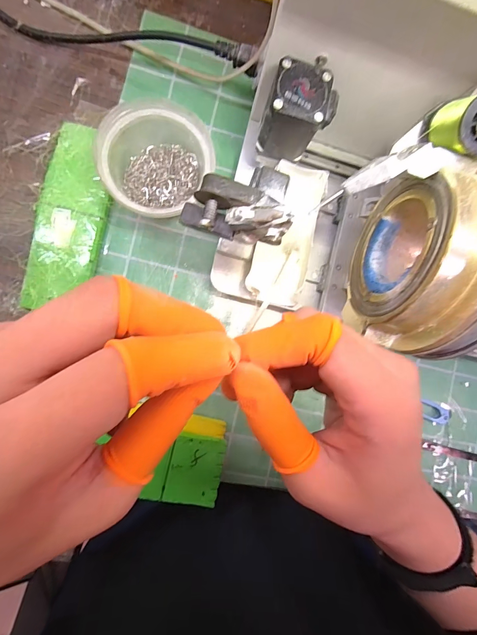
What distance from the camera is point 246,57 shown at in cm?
27.5

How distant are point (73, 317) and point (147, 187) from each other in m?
0.233

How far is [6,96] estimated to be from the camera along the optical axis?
0.301 meters

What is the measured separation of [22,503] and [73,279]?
245 mm

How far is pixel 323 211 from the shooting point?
0.316 meters

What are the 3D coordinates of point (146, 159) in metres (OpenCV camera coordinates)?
(-0.090, -0.154, 0.300)

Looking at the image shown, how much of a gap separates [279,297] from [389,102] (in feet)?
0.610

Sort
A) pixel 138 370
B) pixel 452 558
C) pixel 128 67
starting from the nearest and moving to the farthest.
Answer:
pixel 138 370
pixel 452 558
pixel 128 67

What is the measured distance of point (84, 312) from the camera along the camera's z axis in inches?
3.90

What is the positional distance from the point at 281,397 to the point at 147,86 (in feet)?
1.152

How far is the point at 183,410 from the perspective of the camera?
12.6 cm

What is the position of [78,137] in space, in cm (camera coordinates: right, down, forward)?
(-15.3, -17.3, 29.6)

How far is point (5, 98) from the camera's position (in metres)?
0.301

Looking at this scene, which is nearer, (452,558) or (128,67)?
(452,558)

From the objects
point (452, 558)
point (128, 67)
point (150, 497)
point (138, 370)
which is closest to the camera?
point (138, 370)

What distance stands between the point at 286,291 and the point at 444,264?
0.155 meters

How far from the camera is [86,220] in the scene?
11.56 inches

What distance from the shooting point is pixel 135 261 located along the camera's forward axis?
31.2 centimetres

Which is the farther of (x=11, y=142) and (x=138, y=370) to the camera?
(x=11, y=142)

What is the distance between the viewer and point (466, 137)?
15.1cm

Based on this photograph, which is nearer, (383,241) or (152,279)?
(383,241)

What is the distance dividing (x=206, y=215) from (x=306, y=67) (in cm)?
14.1

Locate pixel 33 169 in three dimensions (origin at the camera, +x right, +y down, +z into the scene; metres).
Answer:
(-0.200, -0.144, 0.301)
